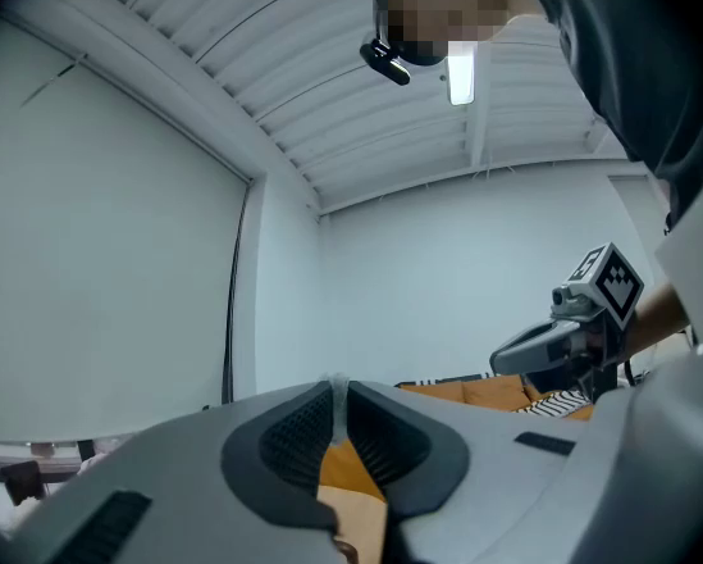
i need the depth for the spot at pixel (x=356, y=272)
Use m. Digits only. 1.900
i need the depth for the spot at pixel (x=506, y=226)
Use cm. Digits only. 153.2
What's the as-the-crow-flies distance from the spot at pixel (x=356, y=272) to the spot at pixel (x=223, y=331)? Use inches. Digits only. 50.2
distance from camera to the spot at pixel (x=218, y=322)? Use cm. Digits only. 102.7
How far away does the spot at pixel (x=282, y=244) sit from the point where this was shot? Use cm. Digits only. 148.3
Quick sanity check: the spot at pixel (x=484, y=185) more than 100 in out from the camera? No
